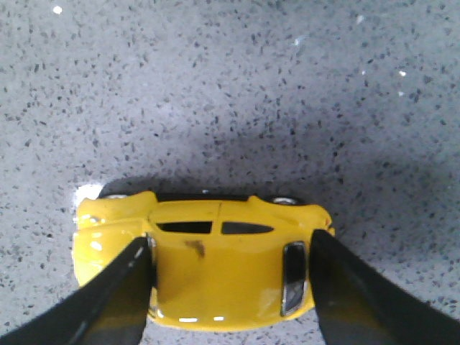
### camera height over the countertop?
approx. 0.149 metres

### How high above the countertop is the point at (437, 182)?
approx. 0.000 metres

